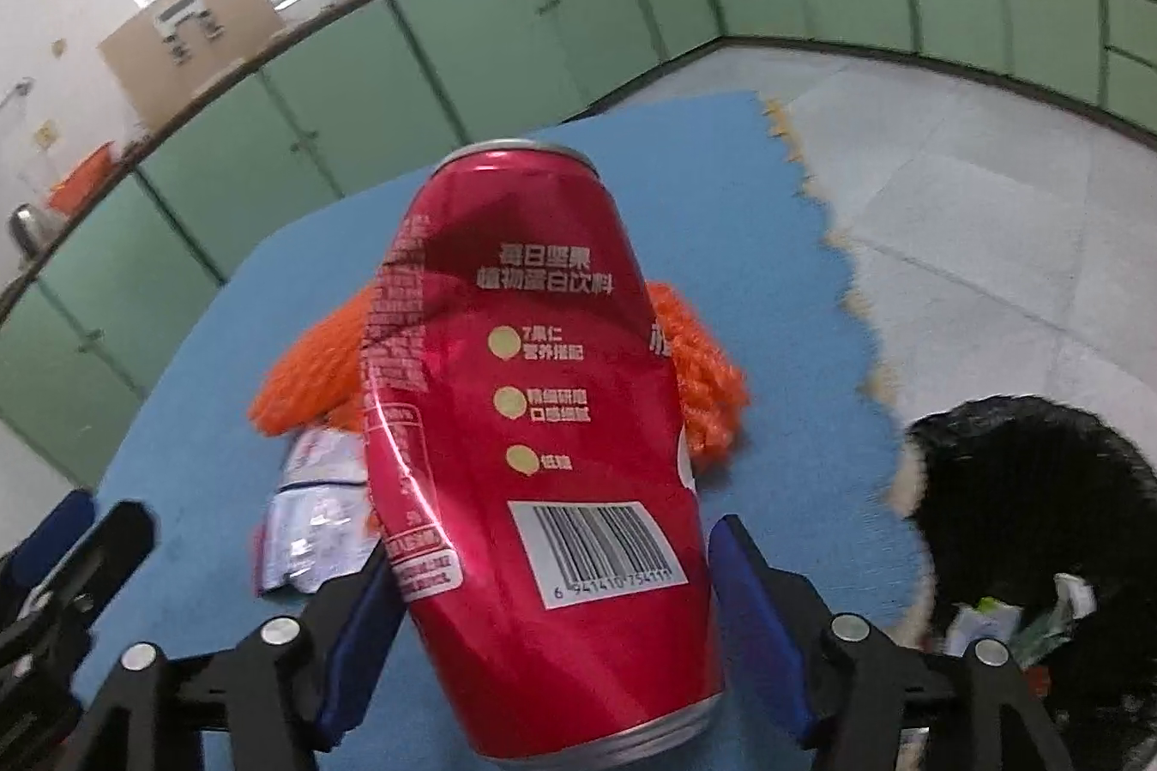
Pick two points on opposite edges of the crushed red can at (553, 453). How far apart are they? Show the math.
Actual size ≈ 6.8 cm
Opposite edges: (370, 485), (682, 431)
Size in pixels = √((682 - 370)² + (485 - 431)²) = 317 px
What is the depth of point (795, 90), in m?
1.388
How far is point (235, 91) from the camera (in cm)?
103.7
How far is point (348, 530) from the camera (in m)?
0.179
